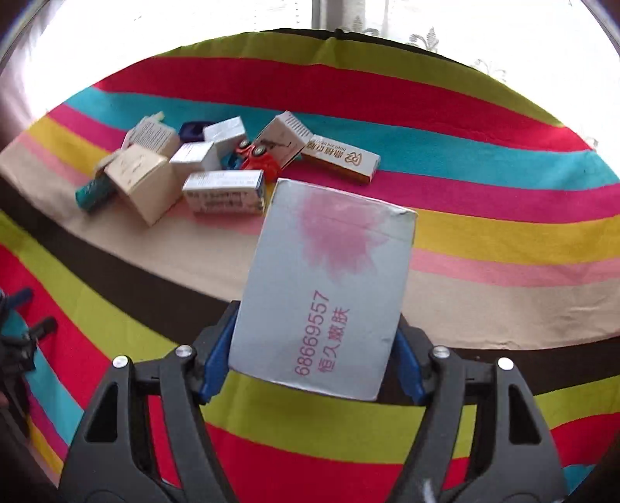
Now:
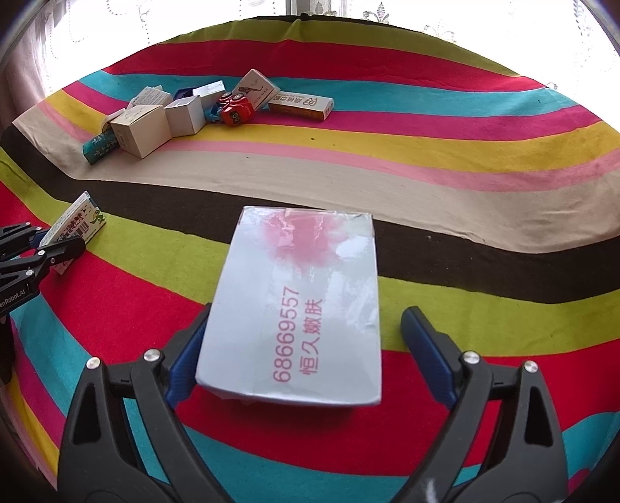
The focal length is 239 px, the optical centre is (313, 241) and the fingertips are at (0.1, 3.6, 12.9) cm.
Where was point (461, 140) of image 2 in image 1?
[512, 222]
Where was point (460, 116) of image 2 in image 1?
[512, 187]
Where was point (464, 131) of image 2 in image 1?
[515, 209]
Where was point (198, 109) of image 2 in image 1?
[214, 163]
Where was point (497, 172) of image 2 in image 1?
[541, 264]
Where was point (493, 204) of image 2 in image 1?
[532, 301]
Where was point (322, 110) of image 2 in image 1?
[369, 174]
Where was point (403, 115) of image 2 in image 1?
[456, 184]
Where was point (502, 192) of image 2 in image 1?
[541, 288]
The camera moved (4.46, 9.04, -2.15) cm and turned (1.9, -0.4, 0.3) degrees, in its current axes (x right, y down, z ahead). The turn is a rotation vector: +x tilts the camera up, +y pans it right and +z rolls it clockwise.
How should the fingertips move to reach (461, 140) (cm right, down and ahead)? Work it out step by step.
Match in image 1: (512, 222)
Lens distortion: too large to triangulate
Depth ≈ 19.7 cm
Right of the camera ≈ 15.4 cm
Down from the camera ≈ -10.5 cm
Offset = (right, down, depth) − fingertips = (15.4, -10.5, 19.7) − (0.1, 3.6, 12.9) = (15.3, -14.1, 6.8) cm
Between the fingers? no
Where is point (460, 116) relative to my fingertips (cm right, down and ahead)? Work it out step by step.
Match in image 1: (512, 187)
Lens distortion: too large to triangulate
Depth ≈ 20.8 cm
Right of the camera ≈ 17.0 cm
Down from the camera ≈ -14.4 cm
Offset = (right, down, depth) − fingertips = (17.0, -14.4, 20.8) − (0.1, 3.6, 12.9) = (16.9, -18.0, 7.9) cm
Between the fingers? no
